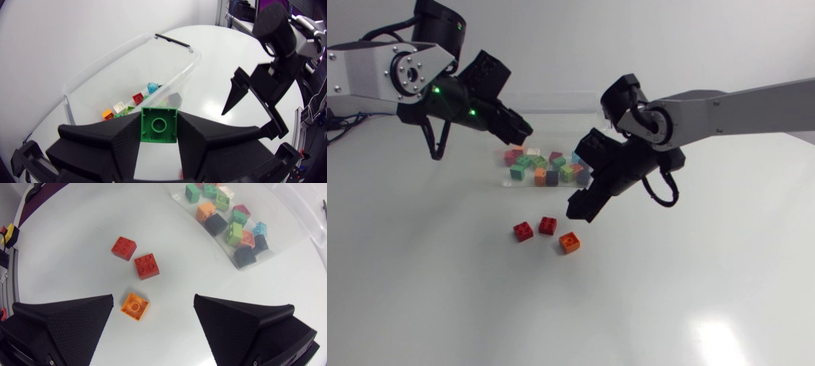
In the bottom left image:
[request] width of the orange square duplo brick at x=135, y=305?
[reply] about 3.3 cm
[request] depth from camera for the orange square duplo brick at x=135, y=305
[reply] about 18.9 cm
